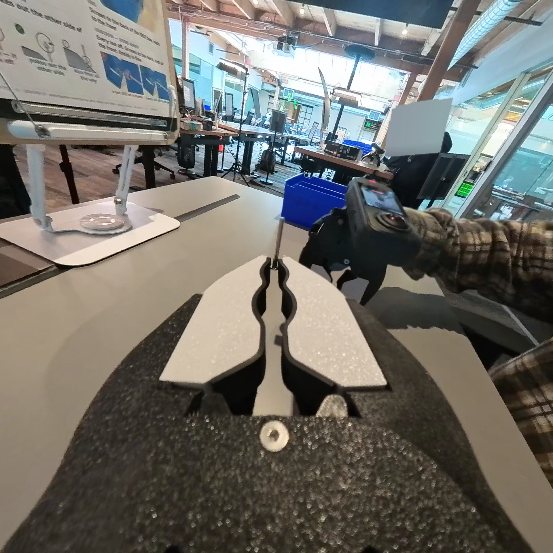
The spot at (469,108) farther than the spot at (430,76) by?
186.4cm
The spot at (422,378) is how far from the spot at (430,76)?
440.7cm
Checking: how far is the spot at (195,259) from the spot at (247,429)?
37.5cm
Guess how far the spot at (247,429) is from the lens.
5.0cm
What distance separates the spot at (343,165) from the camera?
169.6cm
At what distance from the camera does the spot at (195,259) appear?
39.5cm
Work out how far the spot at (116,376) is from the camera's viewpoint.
6.4cm
